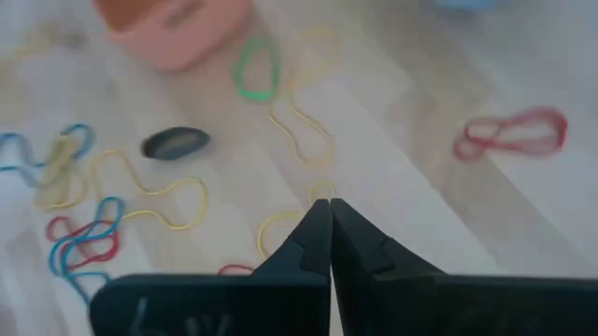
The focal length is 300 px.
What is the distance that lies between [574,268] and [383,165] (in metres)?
0.146

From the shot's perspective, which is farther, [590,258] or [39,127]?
[39,127]

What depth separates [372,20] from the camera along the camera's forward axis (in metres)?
0.285

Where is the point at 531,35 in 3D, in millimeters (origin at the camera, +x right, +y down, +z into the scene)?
(197, -112, 253)

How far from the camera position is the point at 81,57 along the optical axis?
34.2 cm

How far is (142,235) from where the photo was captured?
27.5 centimetres

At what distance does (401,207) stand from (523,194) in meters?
0.089

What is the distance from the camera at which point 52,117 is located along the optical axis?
1.079ft

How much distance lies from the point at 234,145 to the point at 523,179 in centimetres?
23.7

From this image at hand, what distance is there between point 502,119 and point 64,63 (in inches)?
17.75

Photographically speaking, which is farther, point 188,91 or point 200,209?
point 188,91

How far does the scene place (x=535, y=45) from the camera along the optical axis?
250 millimetres

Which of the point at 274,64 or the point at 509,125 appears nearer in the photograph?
the point at 509,125

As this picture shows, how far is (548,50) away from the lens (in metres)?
0.247

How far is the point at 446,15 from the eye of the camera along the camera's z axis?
10.70 inches

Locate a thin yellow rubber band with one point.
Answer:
[301,126]

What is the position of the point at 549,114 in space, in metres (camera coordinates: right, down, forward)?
(0.198, -0.042, 0.235)

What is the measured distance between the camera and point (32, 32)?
1.202 feet
